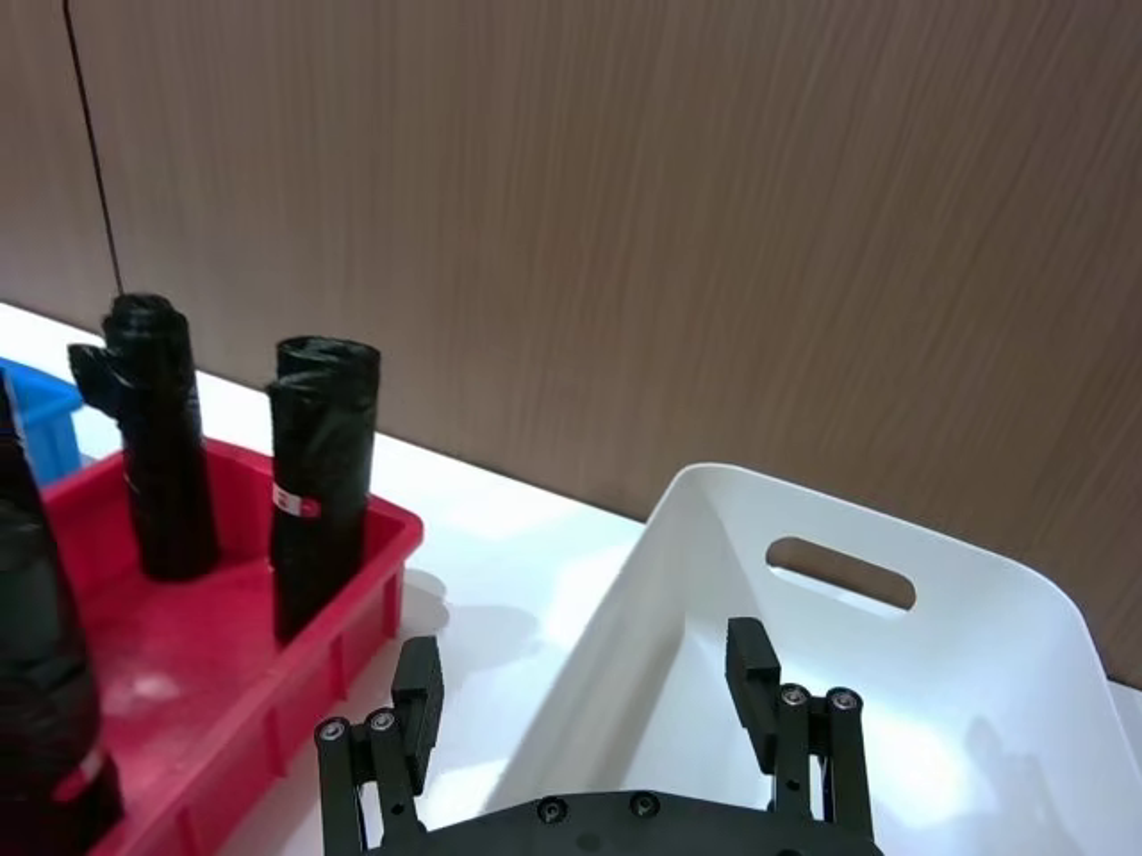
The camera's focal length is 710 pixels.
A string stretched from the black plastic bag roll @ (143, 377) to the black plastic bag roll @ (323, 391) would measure 4 inches.
